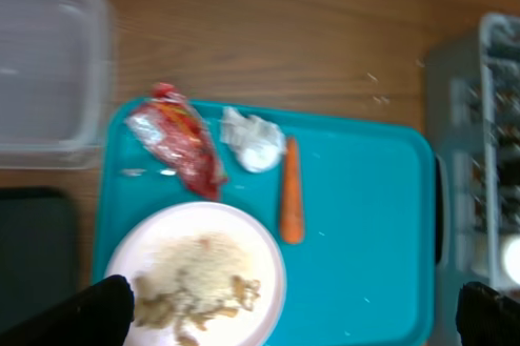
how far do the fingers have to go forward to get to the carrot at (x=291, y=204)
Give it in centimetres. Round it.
27cm
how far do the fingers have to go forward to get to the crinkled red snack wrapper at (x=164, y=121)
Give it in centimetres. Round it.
28cm
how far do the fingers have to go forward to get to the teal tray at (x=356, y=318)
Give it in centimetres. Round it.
24cm
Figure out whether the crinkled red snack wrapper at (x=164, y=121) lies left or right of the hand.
left
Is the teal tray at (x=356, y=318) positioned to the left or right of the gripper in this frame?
right
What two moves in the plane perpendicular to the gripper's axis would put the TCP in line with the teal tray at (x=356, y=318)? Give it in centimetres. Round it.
right by 8cm, down by 29cm
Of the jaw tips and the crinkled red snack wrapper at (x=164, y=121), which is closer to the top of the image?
the crinkled red snack wrapper at (x=164, y=121)
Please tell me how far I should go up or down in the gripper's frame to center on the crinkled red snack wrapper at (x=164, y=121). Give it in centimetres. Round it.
down by 4cm
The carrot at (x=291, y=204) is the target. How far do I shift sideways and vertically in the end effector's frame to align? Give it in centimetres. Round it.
left by 1cm, down by 14cm
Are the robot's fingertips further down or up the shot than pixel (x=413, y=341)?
up
